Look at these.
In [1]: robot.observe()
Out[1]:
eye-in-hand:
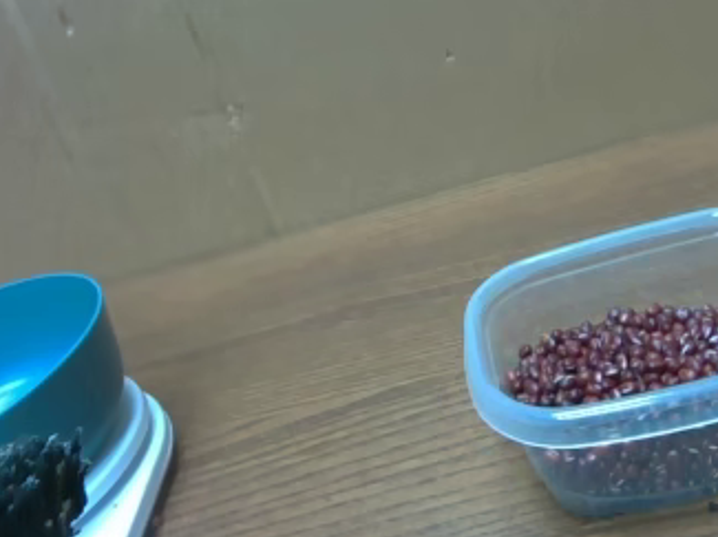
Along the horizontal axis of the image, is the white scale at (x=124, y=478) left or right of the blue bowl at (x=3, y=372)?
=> right
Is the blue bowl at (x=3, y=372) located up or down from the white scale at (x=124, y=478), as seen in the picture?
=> up
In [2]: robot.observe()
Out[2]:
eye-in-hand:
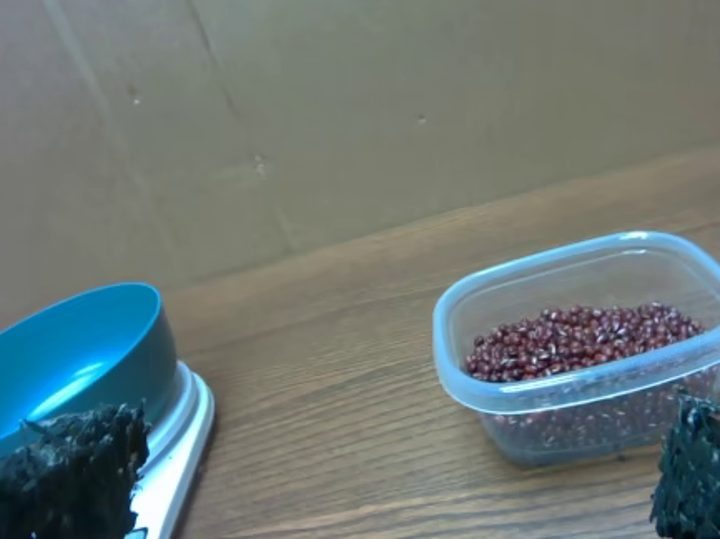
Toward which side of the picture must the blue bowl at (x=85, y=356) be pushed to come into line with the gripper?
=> right
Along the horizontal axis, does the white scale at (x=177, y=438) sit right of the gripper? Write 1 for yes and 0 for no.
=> 0
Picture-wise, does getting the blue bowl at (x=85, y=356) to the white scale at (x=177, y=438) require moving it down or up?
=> down
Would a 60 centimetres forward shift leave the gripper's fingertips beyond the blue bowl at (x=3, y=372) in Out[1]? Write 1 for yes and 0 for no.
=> 1
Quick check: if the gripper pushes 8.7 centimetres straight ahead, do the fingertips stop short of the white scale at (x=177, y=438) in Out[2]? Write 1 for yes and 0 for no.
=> 1
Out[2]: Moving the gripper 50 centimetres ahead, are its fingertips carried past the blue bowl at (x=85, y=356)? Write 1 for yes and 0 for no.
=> 1
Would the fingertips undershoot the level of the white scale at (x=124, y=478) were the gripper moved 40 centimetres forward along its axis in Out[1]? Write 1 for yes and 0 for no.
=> 0
